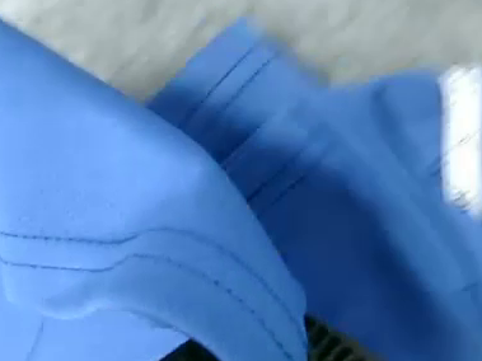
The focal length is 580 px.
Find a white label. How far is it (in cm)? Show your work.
Pixel: (462, 141)
Edges: (464, 66), (465, 210)
Size in the image = √((465 − 464)² + (210 − 66)²) = 144 px
Physical size ≈ 4.7 cm
Distance = focal length × physical size / size in the image = 580 × 4.7 / 144 = 18.9 cm
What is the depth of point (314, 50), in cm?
18.3
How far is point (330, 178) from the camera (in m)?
0.170
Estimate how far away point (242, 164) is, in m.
0.170
